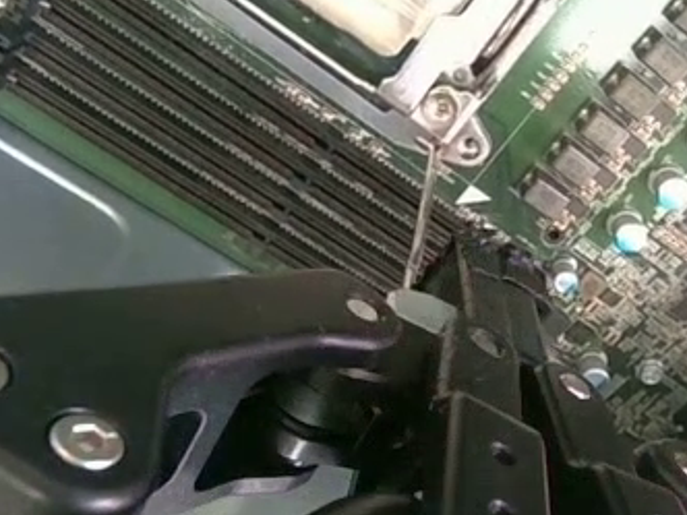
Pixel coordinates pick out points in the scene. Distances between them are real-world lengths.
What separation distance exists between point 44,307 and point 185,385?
0.62 inches

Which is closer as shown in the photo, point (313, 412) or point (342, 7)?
point (313, 412)

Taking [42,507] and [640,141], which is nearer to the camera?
[42,507]

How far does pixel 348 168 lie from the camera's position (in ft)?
0.68

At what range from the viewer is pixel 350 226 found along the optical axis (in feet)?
0.70

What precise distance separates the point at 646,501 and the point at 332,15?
0.13 m

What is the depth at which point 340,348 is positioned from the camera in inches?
4.05

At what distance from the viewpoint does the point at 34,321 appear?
0.270 ft

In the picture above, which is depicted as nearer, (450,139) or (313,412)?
(313,412)

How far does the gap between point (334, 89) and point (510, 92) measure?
41mm

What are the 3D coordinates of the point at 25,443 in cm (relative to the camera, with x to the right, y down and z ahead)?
(-2.6, 1.5, 6.8)

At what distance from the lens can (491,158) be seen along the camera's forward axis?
0.661 feet

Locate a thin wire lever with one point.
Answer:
(423, 211)

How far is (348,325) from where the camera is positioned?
0.11 metres

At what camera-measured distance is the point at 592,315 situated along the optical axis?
218 millimetres

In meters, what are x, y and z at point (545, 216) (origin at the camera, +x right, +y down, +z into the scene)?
(0.050, -0.010, 0.200)

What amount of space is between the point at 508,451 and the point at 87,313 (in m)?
0.05

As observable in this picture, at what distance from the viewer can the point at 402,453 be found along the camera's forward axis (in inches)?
4.03
